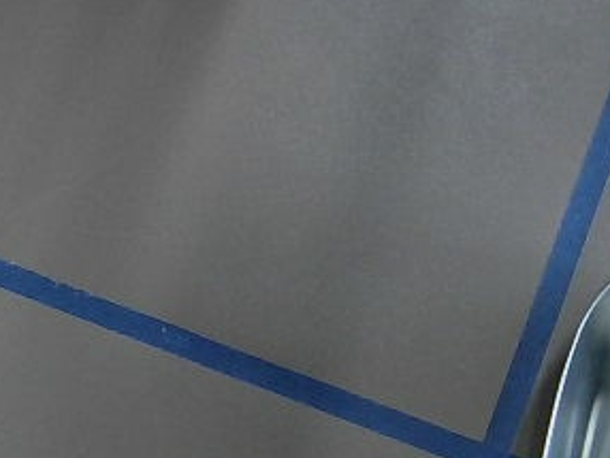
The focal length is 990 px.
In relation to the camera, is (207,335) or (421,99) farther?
(421,99)

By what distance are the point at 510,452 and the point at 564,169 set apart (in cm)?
10.5

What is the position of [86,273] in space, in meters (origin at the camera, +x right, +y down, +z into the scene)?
(-0.080, 0.016, 0.357)

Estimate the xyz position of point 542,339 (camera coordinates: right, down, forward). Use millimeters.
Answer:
(84, 40, 356)

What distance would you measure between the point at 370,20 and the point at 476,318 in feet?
0.390

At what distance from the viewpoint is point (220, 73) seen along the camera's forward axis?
1.232ft

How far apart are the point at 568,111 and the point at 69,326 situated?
199mm

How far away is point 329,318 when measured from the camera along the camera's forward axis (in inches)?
13.99

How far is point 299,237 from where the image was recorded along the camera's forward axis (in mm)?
362

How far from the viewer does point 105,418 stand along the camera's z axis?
0.345m

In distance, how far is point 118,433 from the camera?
343 mm

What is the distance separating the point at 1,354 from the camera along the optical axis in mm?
349

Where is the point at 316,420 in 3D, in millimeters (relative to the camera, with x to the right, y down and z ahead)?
(4, 68, 347)

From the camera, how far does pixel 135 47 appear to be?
0.377 meters

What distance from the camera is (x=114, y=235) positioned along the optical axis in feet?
1.181

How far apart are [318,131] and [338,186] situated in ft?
0.073

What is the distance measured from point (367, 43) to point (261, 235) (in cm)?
8.3

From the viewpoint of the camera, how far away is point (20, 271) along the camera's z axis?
1.168 feet

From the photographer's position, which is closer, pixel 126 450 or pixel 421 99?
pixel 126 450

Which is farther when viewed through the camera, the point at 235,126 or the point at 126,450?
the point at 235,126

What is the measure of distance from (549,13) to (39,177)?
0.654 feet
